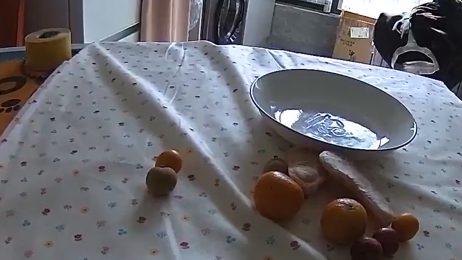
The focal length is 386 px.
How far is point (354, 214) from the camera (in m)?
0.310
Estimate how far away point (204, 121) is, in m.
0.448
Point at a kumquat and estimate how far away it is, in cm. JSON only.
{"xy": [404, 227], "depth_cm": 32.8}
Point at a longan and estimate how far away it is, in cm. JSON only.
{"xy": [161, 181], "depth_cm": 32.5}
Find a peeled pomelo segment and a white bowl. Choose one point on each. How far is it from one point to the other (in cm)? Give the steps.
Peeled pomelo segment: pixel (357, 187), depth: about 34.9 cm
White bowl: pixel (332, 108), depth: about 51.5 cm
Offset in the image plane: about 10.2 cm
Depth offset = 51.5 - 34.9 = 16.6 cm
Straight-line distance = sqrt(offset in the image plane^2 + depth offset^2) = sqrt(10.2^2 + 16.6^2) = 19.5 cm
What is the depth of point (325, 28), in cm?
282.7
